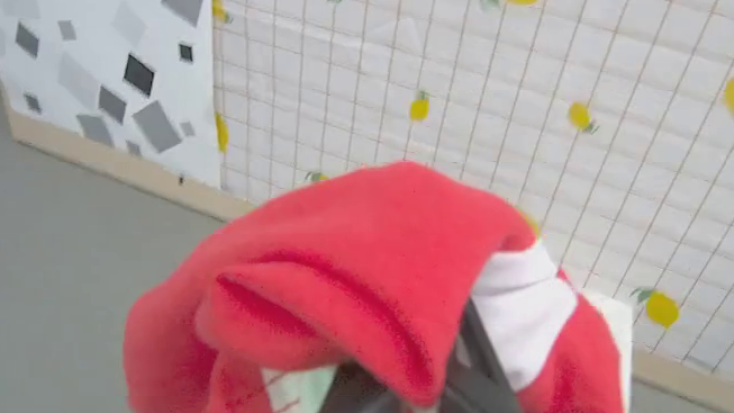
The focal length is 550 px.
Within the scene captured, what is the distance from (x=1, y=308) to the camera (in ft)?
2.883

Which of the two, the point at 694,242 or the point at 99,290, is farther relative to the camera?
the point at 99,290

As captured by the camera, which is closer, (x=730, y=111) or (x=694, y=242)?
(x=730, y=111)

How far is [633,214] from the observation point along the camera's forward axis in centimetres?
78.3

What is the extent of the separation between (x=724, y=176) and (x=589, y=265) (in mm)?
229

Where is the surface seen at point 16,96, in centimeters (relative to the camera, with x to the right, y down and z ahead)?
(-73.3, -23.0, 120.4)

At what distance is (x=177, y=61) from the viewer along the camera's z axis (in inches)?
38.85

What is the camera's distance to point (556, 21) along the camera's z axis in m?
0.717

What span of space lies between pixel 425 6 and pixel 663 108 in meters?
0.347

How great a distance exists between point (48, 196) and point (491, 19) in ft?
3.019

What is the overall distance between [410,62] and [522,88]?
6.53 inches

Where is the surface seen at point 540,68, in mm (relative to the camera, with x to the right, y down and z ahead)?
(234, -188, 750)

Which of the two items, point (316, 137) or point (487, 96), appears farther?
point (316, 137)

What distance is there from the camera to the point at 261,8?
2.890ft

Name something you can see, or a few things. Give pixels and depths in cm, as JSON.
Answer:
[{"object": "grey-speckled panel", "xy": [88, 21], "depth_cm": 102.7}, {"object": "lemon-patterned grid panel", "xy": [694, 123], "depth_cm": 70.1}]

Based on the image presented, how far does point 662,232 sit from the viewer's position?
2.548 ft

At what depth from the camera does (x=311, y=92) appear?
0.911 meters

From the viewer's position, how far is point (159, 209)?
1.137 meters
